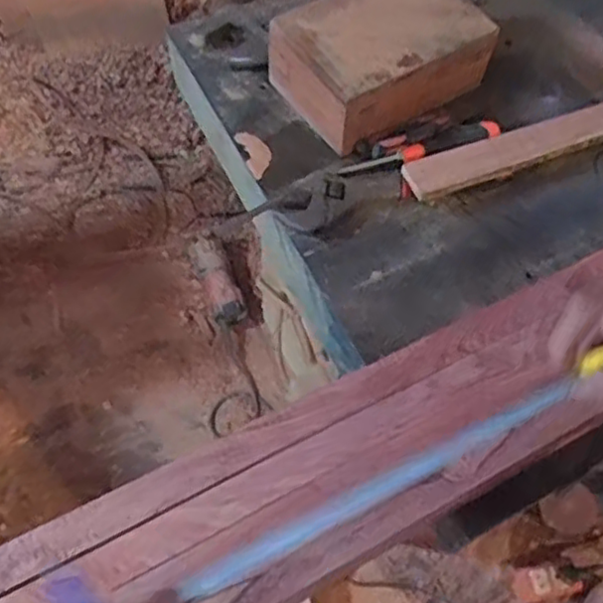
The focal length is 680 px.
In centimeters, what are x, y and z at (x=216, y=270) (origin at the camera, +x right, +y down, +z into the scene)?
(-18.4, -6.7, 147.7)

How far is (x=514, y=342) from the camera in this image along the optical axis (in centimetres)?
54.1

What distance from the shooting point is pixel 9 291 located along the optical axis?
58.29 inches

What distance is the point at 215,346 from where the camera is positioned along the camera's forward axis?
4.822 ft

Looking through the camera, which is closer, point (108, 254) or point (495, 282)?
point (495, 282)

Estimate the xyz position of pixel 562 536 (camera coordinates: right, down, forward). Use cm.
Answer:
(50.6, 45.5, 133.6)

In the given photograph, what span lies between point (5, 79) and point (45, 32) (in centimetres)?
15.0

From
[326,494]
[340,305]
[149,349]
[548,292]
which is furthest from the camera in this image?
[149,349]

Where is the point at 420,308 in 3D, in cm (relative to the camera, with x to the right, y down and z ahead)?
(11.6, 0.7, 66.7)

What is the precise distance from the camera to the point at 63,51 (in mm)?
1585

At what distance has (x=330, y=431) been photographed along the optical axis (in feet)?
1.645

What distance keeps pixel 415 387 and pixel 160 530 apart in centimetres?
20.8

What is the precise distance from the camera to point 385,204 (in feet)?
2.319

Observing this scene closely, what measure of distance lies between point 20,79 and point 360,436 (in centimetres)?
144.4

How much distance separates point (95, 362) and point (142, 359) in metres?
0.094

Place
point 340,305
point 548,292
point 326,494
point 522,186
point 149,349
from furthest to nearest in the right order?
point 149,349 → point 522,186 → point 340,305 → point 548,292 → point 326,494

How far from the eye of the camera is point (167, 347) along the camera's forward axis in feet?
4.825

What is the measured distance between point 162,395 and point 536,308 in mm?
1005

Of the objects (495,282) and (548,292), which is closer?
(548,292)

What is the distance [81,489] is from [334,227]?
0.825 metres

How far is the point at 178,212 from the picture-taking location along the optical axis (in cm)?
157.8

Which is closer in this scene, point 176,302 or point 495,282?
point 495,282

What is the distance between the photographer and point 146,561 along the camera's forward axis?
0.456 m
